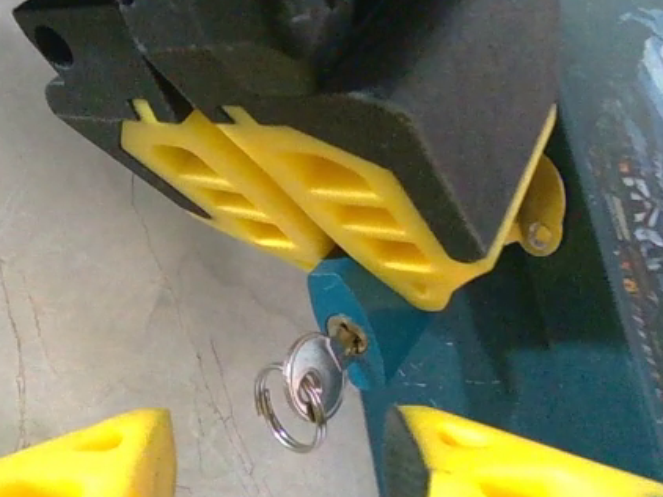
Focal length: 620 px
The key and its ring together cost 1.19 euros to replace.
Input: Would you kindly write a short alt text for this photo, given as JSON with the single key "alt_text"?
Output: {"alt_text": "Yellow and black gripper parts near a silver key in a lock on a blue-green object"}
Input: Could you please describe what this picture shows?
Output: A black and yellow gripper is seen close up above a key with a metal ring, which sits in a lock on a blue-green object against a pale, cracked-looking surface.
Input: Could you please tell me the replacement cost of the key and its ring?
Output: Replacing the key and its ring costs 1.19 euros.
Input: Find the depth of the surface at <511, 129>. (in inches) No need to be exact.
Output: The depth is 3 inches.
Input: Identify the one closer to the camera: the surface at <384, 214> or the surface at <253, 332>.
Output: It's the surface at <384, 214>.
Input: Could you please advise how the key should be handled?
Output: Grip its head and turn gently.
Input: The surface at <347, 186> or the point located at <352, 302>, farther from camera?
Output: The point located at <352, 302> is farther.
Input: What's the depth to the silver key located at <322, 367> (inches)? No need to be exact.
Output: Roughly 4 inches from the viewpoint.
